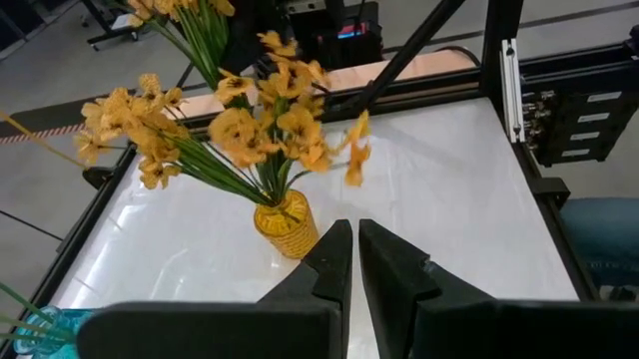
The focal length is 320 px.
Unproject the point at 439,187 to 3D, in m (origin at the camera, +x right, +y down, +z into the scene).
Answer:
(0.168, 0.007, 0.461)

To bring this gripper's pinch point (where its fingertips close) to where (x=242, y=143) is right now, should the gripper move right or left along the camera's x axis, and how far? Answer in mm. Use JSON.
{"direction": "left", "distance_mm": 70}

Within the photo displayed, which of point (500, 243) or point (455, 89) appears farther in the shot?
point (455, 89)

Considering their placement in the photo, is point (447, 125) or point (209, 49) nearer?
point (209, 49)

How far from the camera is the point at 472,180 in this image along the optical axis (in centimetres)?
45.4

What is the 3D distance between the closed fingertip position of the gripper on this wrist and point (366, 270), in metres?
0.017

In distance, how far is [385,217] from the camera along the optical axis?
0.452 meters

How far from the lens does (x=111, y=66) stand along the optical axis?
3.500 metres

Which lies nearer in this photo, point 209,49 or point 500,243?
point 209,49

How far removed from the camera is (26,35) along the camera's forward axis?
15.478 feet

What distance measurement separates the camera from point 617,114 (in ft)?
1.791

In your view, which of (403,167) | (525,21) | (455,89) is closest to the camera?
(403,167)

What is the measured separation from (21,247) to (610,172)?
3.212 m

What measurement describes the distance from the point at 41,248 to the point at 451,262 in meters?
2.475

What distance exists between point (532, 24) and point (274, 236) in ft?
8.375

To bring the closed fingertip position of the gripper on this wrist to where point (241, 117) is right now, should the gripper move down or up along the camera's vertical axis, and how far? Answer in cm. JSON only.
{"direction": "up", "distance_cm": 6.8}

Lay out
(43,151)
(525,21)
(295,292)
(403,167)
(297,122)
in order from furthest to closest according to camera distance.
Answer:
(43,151), (525,21), (403,167), (297,122), (295,292)

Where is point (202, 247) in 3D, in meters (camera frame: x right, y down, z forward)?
(-0.185, 0.100, 0.499)

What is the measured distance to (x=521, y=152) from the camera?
1.542 ft

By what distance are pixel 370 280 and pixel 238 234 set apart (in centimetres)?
43.8

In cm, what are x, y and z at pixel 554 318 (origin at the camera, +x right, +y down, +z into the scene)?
(2.5, 1.5, 3.4)

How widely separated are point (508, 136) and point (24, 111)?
4431 millimetres

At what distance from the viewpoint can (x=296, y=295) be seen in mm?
60

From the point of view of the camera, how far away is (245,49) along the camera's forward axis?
11.51 inches

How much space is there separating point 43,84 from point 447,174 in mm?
4743

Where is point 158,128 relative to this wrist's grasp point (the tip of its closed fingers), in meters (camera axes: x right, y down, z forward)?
(-0.152, -0.067, 0.171)

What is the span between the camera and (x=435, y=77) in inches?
23.56
